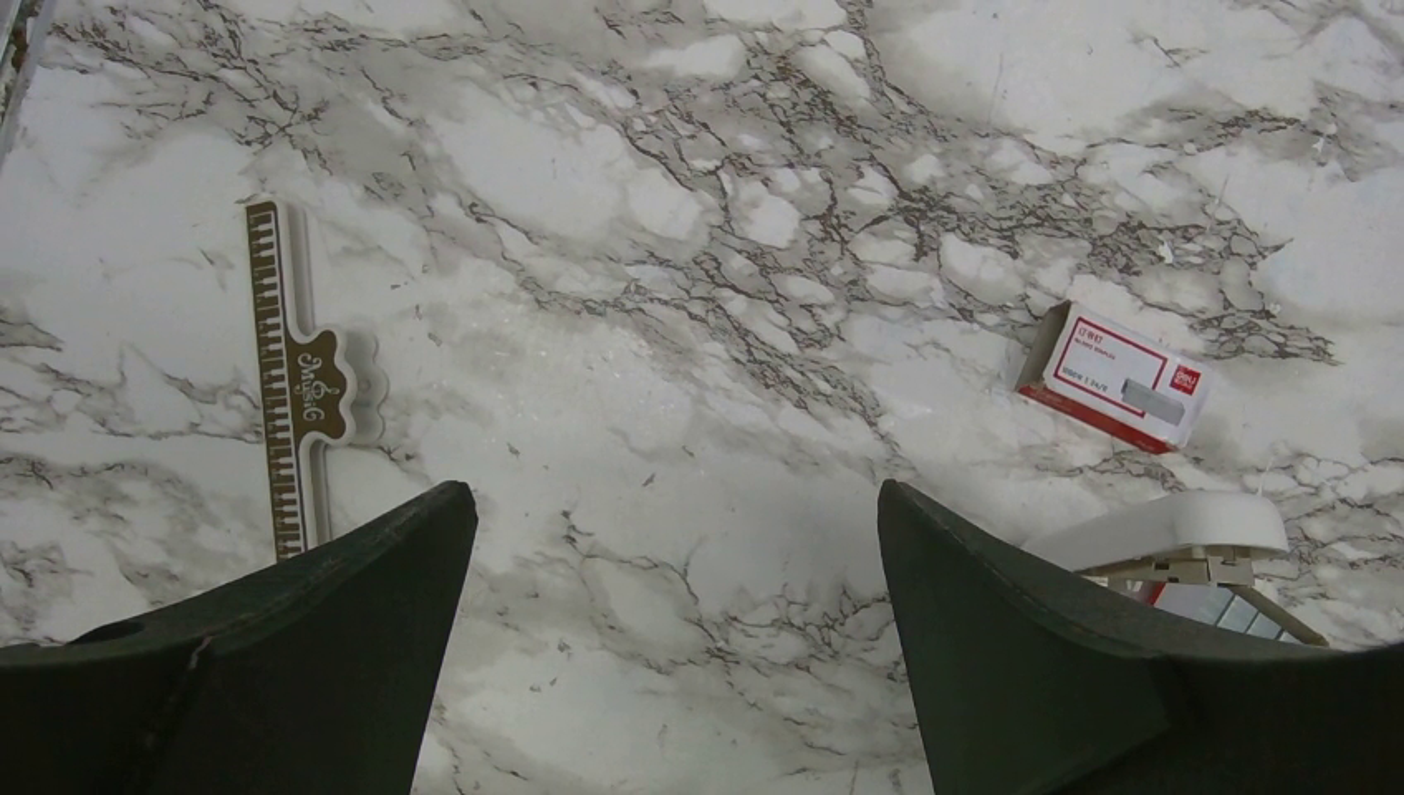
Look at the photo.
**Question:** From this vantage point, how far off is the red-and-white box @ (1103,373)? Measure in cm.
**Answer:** 28.7 centimeters

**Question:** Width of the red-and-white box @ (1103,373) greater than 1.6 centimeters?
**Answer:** yes

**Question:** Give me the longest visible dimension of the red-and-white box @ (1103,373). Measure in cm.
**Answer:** 7.2 centimeters

